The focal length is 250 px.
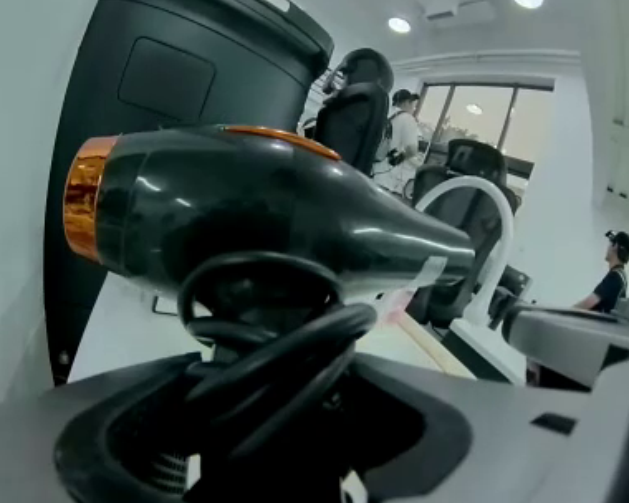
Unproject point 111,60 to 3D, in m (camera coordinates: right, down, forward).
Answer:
(-0.331, -0.326, 0.263)

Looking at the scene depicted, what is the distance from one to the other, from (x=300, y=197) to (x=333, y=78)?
85.1cm

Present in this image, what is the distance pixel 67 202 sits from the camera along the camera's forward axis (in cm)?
7.0

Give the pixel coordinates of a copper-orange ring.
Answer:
(80, 197)

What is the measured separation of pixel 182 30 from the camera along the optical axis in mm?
304

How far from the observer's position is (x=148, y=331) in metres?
0.263

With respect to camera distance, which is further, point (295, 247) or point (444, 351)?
point (444, 351)

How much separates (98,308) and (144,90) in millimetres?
372

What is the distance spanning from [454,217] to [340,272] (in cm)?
117.8

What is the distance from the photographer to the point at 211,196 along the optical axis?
84 millimetres

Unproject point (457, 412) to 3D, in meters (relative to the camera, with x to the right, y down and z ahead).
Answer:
(0.040, 0.043, 0.060)

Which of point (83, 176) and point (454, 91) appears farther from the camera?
point (454, 91)

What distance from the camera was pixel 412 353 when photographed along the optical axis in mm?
572

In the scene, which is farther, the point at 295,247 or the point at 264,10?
the point at 264,10

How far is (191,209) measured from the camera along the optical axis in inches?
3.25

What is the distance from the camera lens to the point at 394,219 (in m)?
0.123

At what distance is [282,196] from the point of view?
9.3 centimetres

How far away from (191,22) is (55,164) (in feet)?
1.198
